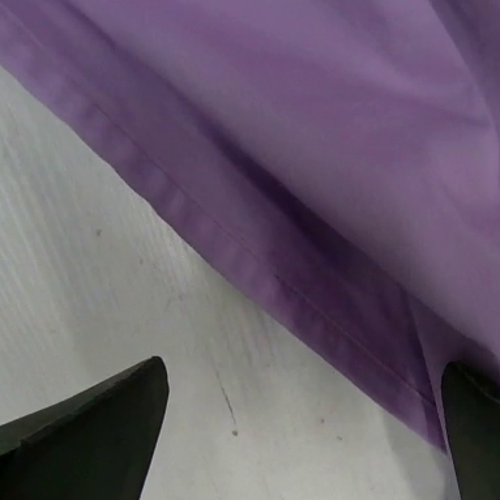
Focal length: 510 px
The fabric at pixel (298,270) lies roughly 3.8 cm from the fingertips.
